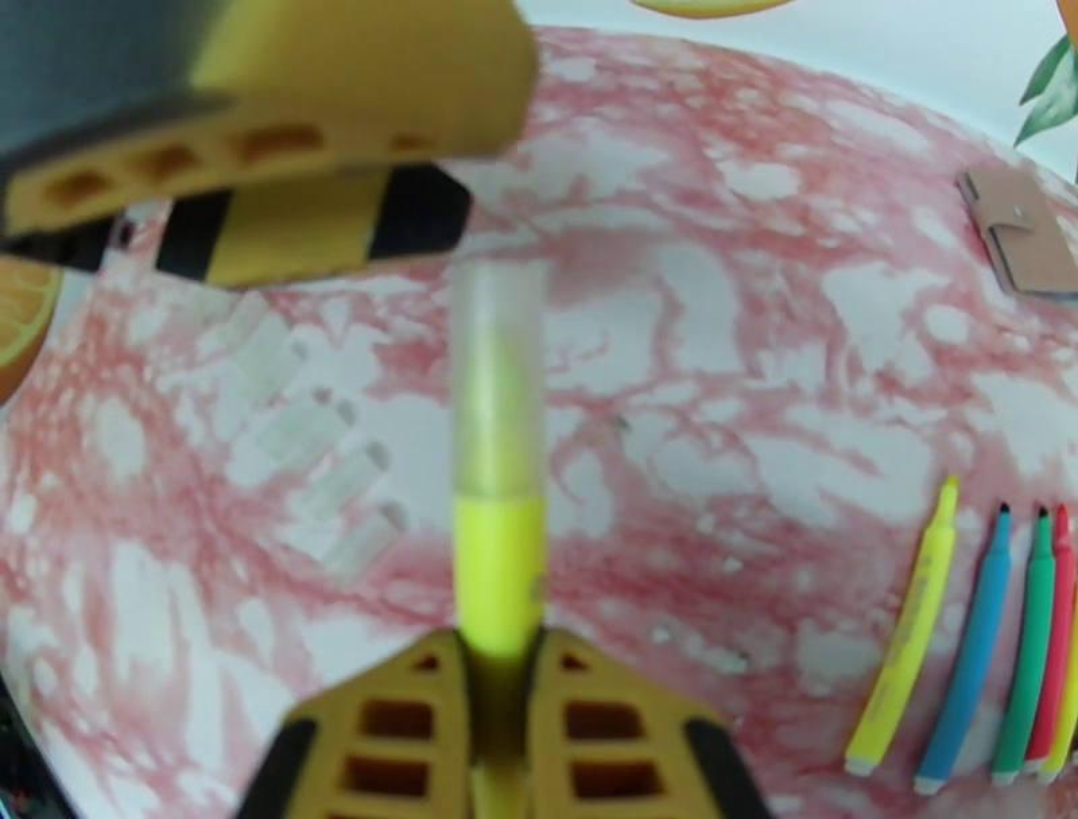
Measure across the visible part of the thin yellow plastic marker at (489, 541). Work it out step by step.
Actual size: about 1.4 cm
Edge pixels: (454, 542), (546, 541)
Size in pixels = sqrt((546 - 454)^2 + (542 - 541)^2) = 92 px
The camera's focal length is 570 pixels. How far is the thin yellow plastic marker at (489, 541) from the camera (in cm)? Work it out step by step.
Distance from the camera = focal length * actual size / size in pixels = 570 * 1.4 / 92 = 8.7 cm
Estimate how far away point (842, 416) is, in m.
0.206
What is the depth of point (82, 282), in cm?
42.4
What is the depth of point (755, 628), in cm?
17.4
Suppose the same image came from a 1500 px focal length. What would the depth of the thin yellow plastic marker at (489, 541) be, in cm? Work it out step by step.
Distance from the camera = focal length * actual size / size in pixels = 1500 * 1.4 / 92 = 22.8 cm
